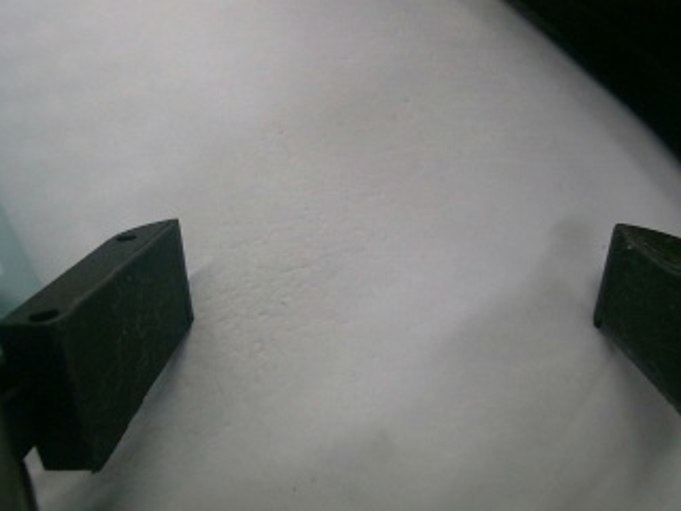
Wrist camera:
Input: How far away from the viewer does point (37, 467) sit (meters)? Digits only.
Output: 0.084
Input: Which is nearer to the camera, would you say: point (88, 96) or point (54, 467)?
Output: point (54, 467)
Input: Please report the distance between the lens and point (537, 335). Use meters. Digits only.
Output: 0.097
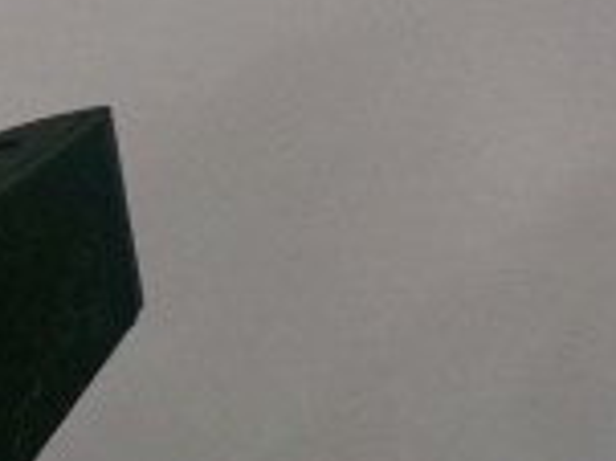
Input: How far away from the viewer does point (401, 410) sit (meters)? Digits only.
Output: 0.184
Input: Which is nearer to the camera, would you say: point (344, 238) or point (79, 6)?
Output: point (344, 238)
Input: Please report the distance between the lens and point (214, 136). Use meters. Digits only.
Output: 0.223
